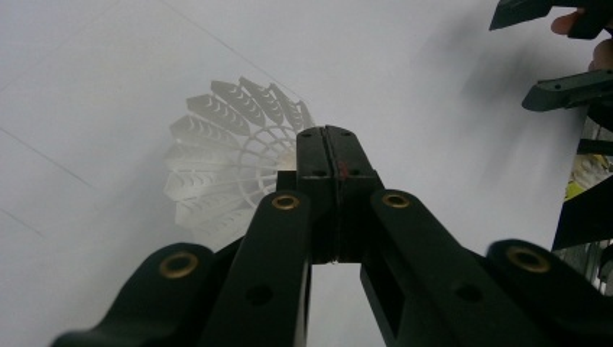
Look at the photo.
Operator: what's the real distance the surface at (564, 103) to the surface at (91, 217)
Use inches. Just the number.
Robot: 10.8
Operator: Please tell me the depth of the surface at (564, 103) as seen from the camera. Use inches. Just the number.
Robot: 7.3
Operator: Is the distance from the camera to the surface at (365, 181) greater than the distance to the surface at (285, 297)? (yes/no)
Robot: yes
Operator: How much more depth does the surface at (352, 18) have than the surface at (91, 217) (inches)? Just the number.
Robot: 3.3
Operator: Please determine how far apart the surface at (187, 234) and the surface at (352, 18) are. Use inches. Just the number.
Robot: 7.9
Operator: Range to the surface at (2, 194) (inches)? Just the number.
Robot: 6.1
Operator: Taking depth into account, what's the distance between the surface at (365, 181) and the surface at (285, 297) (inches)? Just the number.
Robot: 1.9
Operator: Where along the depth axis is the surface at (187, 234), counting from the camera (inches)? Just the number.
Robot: 6.7
